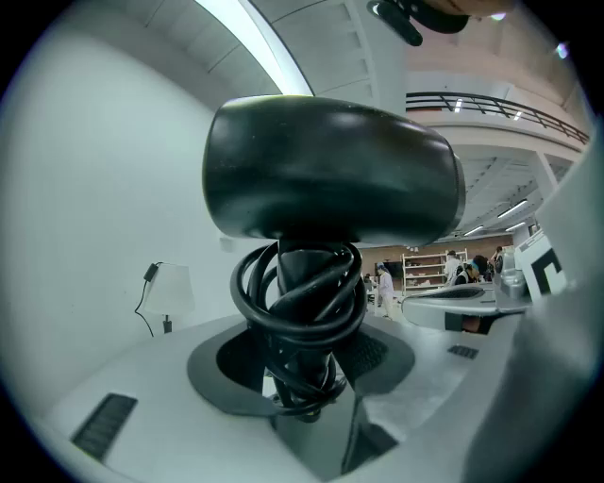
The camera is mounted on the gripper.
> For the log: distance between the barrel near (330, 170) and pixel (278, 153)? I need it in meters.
around 0.02 m
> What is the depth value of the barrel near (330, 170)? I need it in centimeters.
around 5 cm
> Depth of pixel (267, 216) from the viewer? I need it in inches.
around 3 in
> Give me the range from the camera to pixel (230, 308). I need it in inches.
around 32 in
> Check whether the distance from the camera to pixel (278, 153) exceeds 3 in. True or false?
false
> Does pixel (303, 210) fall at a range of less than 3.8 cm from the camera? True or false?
false
